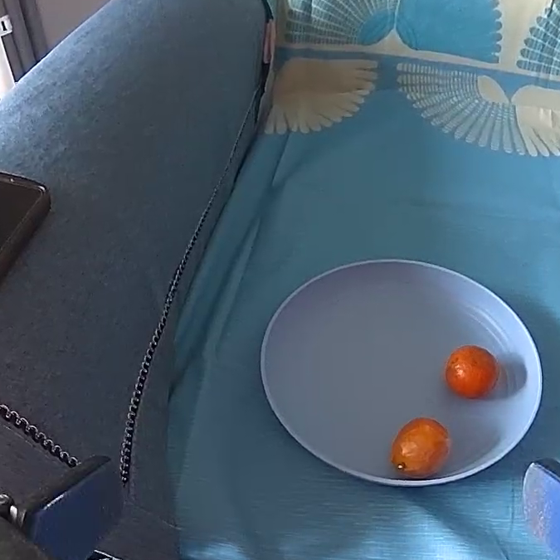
- I'm curious how wide the orange fruit at (x=421, y=447) is.
- Around 3.3 cm across.
- What's the distance to the blue patterned cloth from the camera position?
- Its depth is about 64.2 cm.
